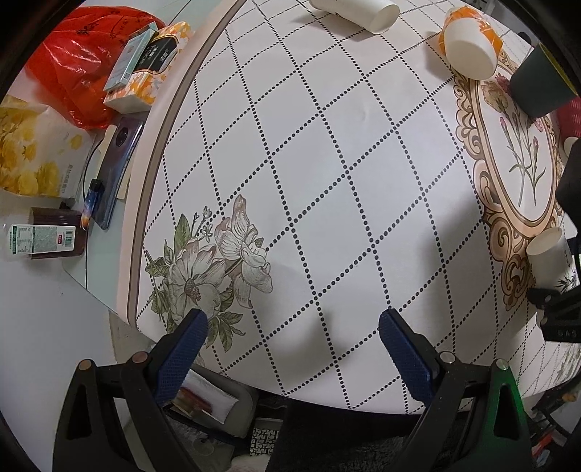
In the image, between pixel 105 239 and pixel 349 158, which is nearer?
pixel 349 158

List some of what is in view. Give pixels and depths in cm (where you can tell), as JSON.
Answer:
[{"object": "white paper cup", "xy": [356, 14]}, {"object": "phone", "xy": [116, 163], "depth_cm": 22.0}, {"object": "red plastic bag", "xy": [73, 69]}, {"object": "counter", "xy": [326, 181], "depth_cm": 17.6}, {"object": "orange-and-white cup", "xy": [470, 47]}, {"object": "tissue pack", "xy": [149, 73]}]

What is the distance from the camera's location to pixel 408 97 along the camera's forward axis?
6.16 inches

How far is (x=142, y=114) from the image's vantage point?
0.682ft

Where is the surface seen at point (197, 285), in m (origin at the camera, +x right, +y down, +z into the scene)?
(-0.093, 0.039, 0.203)

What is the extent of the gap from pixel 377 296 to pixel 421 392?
4.50 inches

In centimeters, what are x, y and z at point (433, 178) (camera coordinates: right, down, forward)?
(12.2, -5.9, 15.7)

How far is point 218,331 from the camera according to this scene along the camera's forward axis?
0.200 m

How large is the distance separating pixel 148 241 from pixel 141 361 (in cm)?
19.3

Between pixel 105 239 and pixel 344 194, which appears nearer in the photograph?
pixel 344 194

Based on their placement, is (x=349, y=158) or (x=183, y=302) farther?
(x=183, y=302)

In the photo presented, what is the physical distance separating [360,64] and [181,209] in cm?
23.9

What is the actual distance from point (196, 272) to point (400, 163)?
212 mm

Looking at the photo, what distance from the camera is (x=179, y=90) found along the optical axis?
20.3 centimetres

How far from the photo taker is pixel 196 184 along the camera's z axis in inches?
7.87

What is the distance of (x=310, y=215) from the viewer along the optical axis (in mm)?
179

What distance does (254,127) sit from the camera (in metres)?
0.186

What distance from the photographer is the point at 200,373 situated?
52.5 cm
